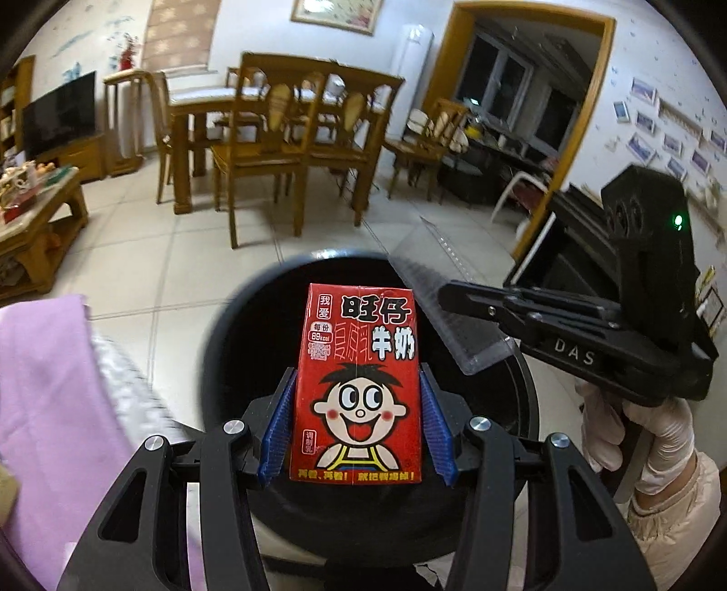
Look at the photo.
Input: What's the range from the camera to the point at (283, 531) in cm? Roughly is fine. Number only.
Output: 11
Input: From where the camera stands, is the point at (280, 309) or the point at (271, 123) closer?
Output: point at (280, 309)
Input: From where this photo was taken, how far away is the point at (550, 109) in cm? Roughly is fine. Number only.
Output: 291
Input: What's the camera depth reading for the point at (475, 132) in cm? Roughly is fine. Number only.
Output: 232
Input: Guess how far the point at (485, 84) is from the lens. (in cm) Roughly is fine. Number only.
Output: 279
Input: Is the point at (141, 344) out past 150 cm from the camera? (yes/no)
Output: No.
